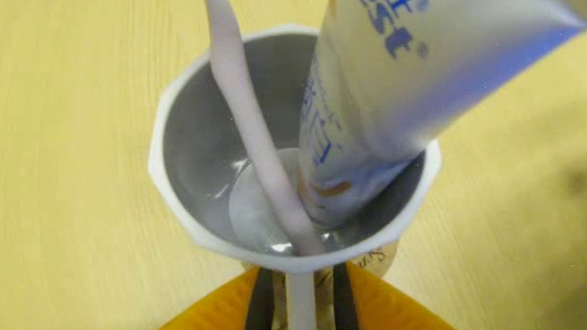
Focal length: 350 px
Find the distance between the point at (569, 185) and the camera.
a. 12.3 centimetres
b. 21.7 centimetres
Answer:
b.
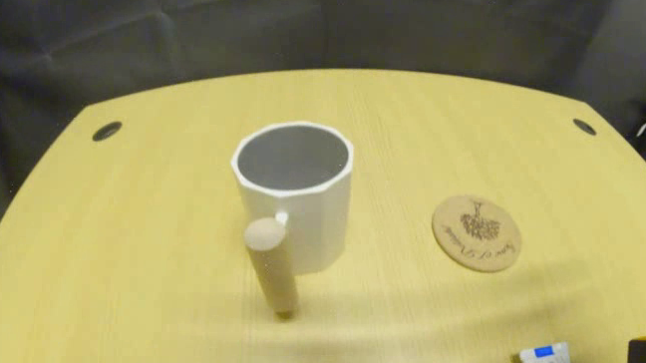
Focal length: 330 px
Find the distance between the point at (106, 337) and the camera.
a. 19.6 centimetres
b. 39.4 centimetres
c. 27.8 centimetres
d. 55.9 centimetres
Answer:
a.
